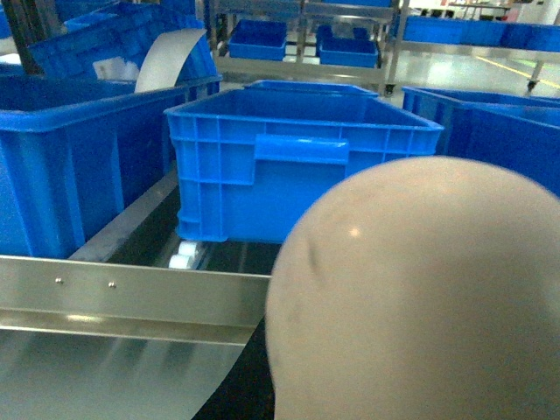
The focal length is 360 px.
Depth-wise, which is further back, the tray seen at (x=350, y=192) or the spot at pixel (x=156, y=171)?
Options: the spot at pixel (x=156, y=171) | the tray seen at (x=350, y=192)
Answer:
the spot at pixel (x=156, y=171)
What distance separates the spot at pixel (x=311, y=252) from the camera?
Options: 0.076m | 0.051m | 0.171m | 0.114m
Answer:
0.076m
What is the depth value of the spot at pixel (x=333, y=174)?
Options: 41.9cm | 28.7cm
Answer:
41.9cm
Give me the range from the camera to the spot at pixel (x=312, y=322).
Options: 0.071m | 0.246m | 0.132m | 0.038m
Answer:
0.071m
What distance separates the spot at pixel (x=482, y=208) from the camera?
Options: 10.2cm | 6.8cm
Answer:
6.8cm
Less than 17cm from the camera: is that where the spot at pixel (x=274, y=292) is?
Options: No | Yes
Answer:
Yes
